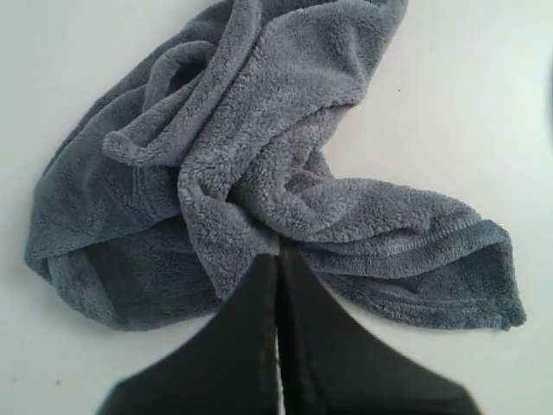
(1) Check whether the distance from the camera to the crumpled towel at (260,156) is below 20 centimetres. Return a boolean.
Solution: false
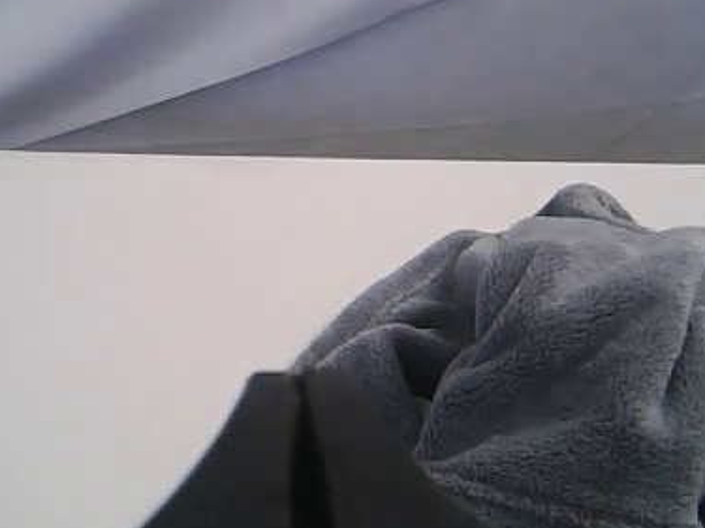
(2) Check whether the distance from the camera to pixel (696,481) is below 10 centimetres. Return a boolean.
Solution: false
